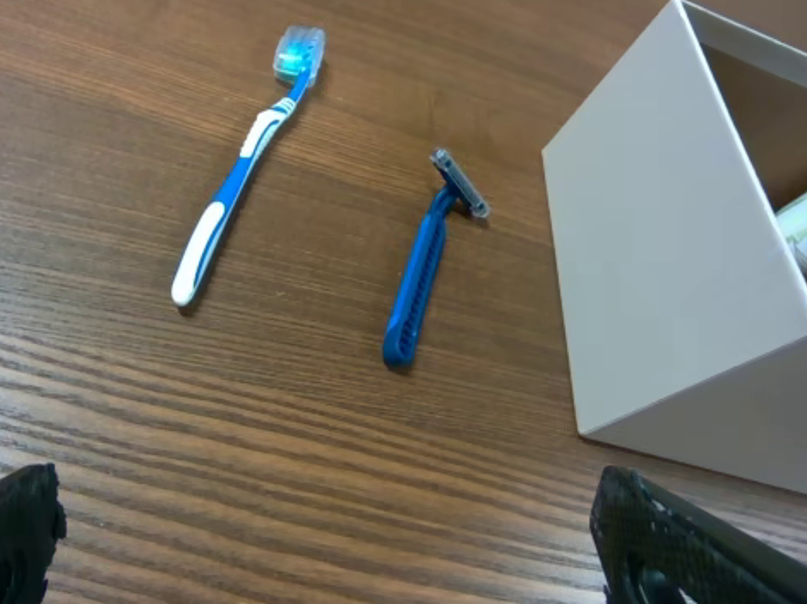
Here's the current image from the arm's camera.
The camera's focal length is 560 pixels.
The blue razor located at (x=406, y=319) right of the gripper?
yes

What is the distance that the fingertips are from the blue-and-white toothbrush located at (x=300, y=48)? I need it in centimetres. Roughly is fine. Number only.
27

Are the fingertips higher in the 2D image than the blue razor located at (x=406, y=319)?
no

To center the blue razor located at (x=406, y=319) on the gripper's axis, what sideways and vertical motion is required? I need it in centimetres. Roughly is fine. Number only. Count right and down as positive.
[3, 4]

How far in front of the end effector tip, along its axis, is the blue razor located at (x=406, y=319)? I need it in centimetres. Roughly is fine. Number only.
13

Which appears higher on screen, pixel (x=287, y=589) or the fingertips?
the fingertips

